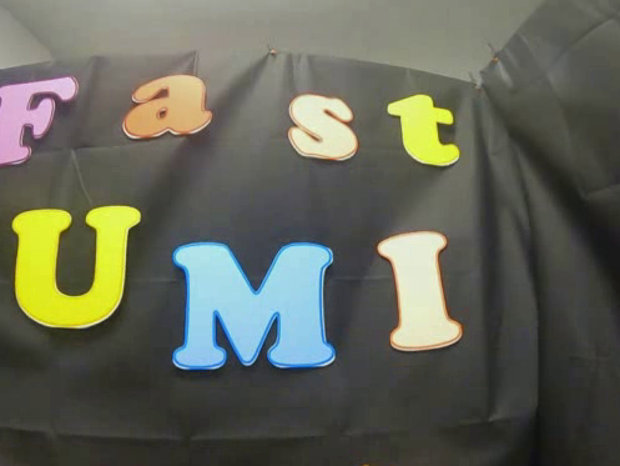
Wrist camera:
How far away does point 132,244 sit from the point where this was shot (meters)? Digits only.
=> 0.766
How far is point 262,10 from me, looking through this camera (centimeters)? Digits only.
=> 143.8
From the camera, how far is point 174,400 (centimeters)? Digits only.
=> 66.1
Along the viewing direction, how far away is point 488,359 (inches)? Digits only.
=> 29.6
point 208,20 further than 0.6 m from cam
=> yes
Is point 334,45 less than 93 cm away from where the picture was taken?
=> no
